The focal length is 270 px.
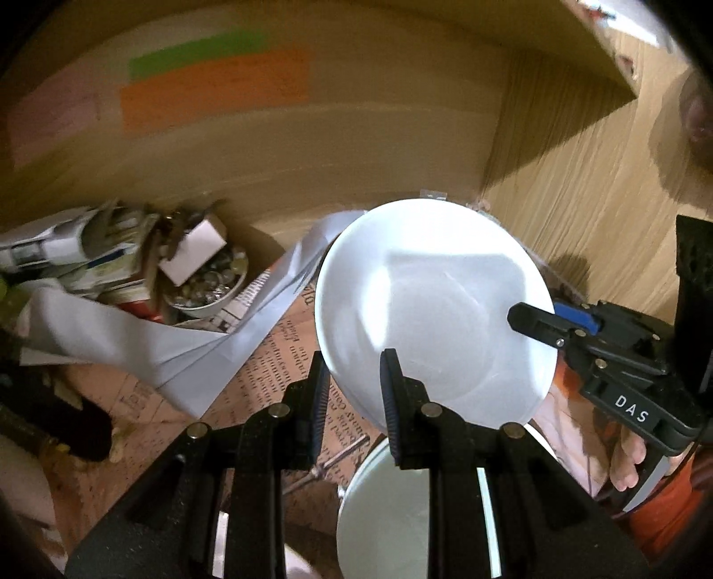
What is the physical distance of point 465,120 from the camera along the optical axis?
33.5 centimetres

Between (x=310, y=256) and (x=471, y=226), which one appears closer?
(x=471, y=226)

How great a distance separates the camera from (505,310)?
0.542 feet

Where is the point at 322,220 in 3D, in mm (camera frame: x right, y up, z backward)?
(-45, 91, -357)

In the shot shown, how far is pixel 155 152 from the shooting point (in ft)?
0.679

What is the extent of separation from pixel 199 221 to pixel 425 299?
0.721 ft

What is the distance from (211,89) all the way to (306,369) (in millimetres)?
300

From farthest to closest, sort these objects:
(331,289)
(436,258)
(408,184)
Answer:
(408,184)
(436,258)
(331,289)

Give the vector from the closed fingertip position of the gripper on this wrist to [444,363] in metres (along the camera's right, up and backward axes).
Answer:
(0.053, -0.011, -0.026)

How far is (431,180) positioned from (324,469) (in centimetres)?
40.6

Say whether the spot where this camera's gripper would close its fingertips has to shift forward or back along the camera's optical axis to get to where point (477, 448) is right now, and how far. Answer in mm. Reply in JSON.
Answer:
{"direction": "back", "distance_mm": 65}

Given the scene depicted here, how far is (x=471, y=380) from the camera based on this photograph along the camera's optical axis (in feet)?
0.492

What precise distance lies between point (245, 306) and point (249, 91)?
9.00 inches

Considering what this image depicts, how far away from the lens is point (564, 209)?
0.298 m

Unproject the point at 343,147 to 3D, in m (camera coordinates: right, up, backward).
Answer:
(-0.015, 0.174, -0.307)

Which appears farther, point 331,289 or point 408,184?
point 408,184

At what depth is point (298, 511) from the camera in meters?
0.156

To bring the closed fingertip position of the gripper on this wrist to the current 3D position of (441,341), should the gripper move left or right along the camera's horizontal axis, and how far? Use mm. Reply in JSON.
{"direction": "right", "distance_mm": 54}

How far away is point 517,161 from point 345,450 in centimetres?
45.3

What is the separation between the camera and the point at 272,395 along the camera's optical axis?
0.748 feet

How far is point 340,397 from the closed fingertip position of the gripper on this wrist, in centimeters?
12.1

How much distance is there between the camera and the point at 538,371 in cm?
13.4

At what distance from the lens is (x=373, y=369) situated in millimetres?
141

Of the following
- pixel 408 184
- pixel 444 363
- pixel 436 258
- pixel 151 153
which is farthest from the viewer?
pixel 408 184

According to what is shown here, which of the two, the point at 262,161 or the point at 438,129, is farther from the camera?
the point at 438,129

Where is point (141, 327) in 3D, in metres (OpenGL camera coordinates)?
(-0.209, -0.038, -0.205)

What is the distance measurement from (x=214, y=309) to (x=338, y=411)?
0.161 m
